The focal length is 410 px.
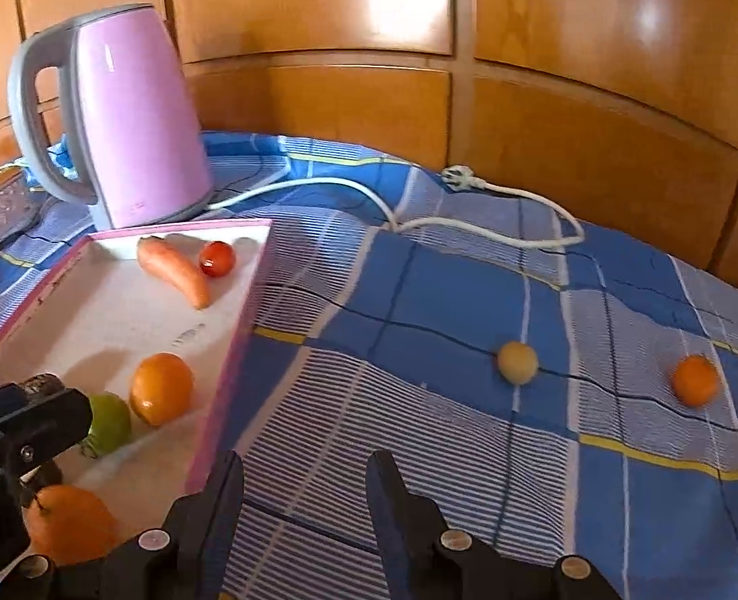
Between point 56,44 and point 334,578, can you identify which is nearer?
point 334,578

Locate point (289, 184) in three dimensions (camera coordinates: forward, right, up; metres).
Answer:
(0.440, -0.084, 0.129)

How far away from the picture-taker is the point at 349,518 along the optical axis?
0.547ft

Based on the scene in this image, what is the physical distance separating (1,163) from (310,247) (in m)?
0.947

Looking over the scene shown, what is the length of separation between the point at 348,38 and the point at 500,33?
17.5cm

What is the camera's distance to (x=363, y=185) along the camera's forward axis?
472 mm

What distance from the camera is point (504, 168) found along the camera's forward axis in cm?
46.1

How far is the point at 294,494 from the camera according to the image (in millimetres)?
174

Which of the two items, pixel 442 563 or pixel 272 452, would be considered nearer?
pixel 442 563

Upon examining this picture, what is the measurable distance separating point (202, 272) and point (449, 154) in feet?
1.074

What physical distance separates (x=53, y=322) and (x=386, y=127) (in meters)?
0.414

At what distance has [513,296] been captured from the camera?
1.008 ft

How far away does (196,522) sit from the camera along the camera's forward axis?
7.4cm

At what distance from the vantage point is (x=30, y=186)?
0.461 m

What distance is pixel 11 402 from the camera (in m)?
0.108

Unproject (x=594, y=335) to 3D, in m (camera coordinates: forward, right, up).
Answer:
(0.284, 0.176, -0.021)

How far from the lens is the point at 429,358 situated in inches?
10.12

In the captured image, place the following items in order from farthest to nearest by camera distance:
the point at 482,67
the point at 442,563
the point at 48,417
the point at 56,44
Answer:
the point at 482,67
the point at 56,44
the point at 48,417
the point at 442,563

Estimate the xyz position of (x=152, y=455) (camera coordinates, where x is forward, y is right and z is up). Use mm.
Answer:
(177, -108, -77)

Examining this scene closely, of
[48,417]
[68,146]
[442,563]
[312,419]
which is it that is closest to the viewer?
[442,563]

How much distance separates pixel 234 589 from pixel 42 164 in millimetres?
362

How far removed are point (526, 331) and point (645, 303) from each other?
0.526 ft

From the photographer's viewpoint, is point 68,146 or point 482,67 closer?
point 68,146
